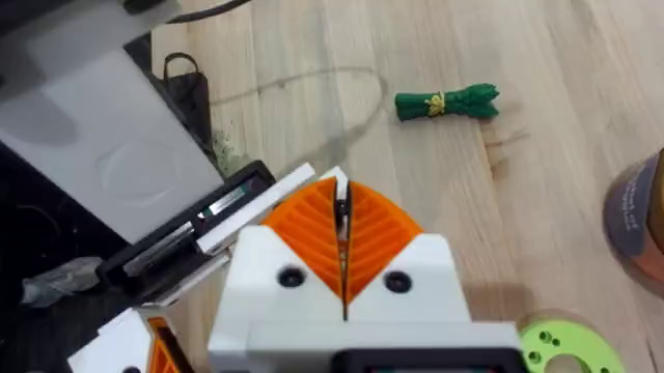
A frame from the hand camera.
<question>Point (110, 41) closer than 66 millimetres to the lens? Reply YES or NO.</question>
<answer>NO</answer>
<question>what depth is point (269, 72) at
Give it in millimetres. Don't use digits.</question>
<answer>four hundred thirty-seven millimetres</answer>
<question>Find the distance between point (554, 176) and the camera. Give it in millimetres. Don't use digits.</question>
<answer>three hundred sixty-three millimetres</answer>
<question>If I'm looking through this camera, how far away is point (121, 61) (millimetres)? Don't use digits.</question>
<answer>one hundred forty-seven millimetres</answer>
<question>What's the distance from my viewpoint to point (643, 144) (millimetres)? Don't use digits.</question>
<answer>three hundred fifty-seven millimetres</answer>
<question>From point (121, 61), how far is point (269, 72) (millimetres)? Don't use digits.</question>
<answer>three hundred one millimetres</answer>
